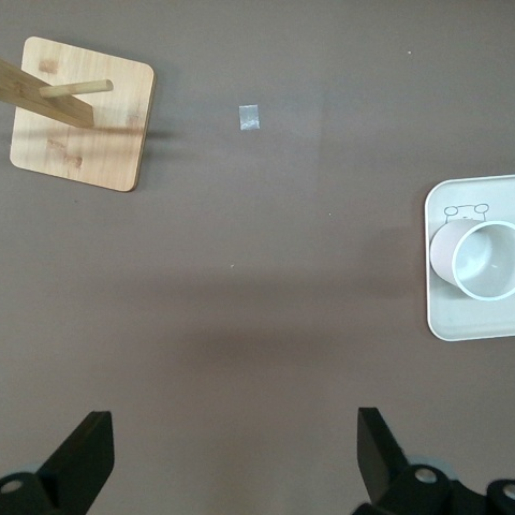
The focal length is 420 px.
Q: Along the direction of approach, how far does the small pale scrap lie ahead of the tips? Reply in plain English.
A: Looks like 38.5 centimetres.
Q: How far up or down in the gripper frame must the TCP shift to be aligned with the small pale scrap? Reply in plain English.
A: Moving 21.4 centimetres up aligns it.
